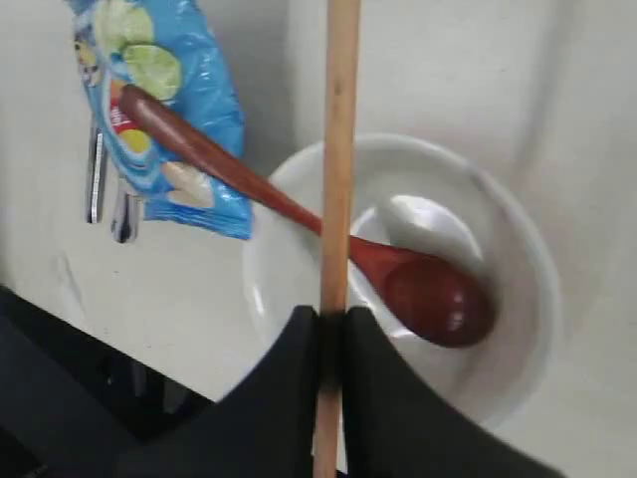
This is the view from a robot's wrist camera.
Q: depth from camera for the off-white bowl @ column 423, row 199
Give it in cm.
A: About 23.2 cm
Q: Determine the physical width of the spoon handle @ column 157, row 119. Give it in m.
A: About 0.012 m
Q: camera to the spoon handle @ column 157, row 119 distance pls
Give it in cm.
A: About 19.9 cm
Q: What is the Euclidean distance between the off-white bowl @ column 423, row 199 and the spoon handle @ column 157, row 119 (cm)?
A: About 12.3 cm
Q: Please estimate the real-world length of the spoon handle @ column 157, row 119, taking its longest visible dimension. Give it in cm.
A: About 8.9 cm
